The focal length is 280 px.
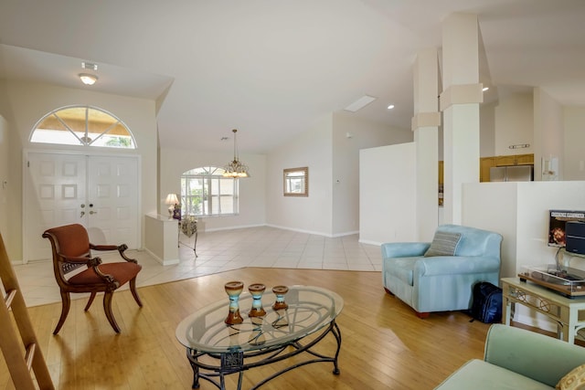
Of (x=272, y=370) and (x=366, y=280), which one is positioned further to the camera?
(x=366, y=280)

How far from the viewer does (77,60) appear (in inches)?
167

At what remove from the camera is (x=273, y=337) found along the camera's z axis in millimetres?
1751

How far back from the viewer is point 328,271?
4.44 meters

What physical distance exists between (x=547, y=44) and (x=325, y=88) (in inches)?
135

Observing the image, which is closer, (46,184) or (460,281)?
(460,281)

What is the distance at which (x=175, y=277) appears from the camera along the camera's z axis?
13.7ft

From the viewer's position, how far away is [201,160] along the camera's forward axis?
8344 millimetres

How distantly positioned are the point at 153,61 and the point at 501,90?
7022 mm

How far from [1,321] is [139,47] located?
4055 mm

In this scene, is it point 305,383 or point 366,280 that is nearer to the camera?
point 305,383

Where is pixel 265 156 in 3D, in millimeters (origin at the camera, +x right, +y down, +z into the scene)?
(-924, -1316, 9617)

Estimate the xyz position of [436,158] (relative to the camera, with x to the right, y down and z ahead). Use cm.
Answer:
(248, -63, 483)

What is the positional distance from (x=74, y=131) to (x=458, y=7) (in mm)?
6653

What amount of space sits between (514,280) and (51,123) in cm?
730

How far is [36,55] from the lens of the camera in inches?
160

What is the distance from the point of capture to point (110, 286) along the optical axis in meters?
2.60

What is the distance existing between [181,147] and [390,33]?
19.7 ft

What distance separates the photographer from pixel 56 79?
4.92 m

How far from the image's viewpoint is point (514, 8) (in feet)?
10.5

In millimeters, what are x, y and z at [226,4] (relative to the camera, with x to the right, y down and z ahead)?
(-796, -2295, 3371)

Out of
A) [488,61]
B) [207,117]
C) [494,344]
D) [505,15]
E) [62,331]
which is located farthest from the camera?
[207,117]

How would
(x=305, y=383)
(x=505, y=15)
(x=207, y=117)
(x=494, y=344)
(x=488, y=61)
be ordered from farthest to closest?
(x=207, y=117)
(x=488, y=61)
(x=505, y=15)
(x=305, y=383)
(x=494, y=344)
